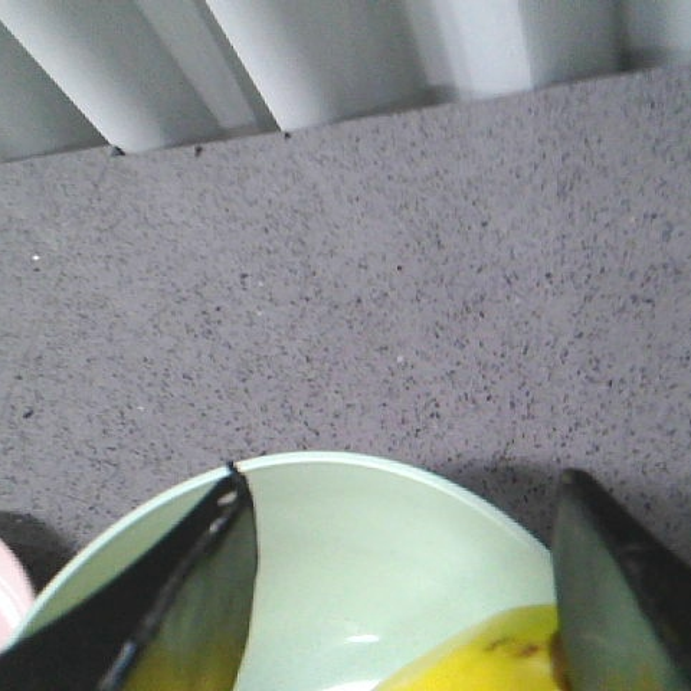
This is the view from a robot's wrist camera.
> For the banana at <503, 654> to be deleted by the crop, which half of the frame should be trimmed off, right or left?
right
> In a left-right mirrored copy of this photo, which side shows the banana at <503, 654>, left or right?
left
